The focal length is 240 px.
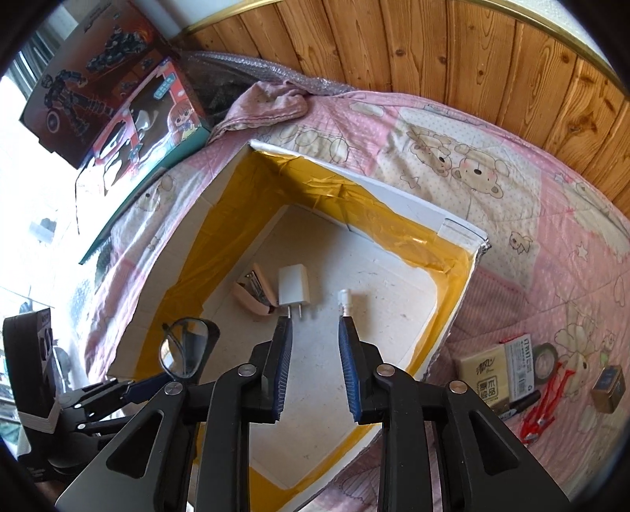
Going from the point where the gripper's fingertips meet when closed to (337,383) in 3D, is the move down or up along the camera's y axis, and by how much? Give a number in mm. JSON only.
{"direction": "down", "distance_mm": 91}

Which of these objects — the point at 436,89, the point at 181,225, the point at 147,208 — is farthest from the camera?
the point at 147,208

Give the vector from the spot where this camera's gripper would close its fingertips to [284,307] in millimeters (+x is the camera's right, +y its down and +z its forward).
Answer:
(-32, 17, 143)

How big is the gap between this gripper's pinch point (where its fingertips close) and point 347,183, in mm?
112

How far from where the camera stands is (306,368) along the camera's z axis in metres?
0.24

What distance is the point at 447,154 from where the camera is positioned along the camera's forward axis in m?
0.28

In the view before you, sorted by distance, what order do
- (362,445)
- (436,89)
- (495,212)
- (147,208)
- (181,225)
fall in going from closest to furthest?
1. (362,445)
2. (181,225)
3. (495,212)
4. (436,89)
5. (147,208)

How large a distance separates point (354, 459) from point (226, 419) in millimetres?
92

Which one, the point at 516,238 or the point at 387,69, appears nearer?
the point at 516,238

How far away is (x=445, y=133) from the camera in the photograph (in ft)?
0.95

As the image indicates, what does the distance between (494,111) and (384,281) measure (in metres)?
0.32

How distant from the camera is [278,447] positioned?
0.712 ft

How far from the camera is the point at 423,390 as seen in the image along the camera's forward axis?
0.232ft

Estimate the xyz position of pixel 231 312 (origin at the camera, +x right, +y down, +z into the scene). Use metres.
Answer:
(-0.100, 0.064, 0.287)

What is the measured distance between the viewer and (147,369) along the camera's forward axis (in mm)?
226

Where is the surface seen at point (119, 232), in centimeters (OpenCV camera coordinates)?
(-40.7, -6.1, 39.3)

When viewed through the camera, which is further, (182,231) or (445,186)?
(445,186)

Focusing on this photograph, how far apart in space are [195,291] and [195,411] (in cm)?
21.4

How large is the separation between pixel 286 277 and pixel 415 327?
14.7cm

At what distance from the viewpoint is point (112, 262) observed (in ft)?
1.36

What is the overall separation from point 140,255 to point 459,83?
0.62m

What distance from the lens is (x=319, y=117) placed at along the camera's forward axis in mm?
366

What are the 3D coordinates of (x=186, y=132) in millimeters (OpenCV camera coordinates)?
(-223, -228, 345)

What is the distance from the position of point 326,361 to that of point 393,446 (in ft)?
0.66

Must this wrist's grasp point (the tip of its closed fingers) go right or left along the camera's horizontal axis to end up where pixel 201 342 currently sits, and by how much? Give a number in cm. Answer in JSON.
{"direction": "left", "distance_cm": 10.2}

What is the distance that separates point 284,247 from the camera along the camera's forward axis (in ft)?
0.98
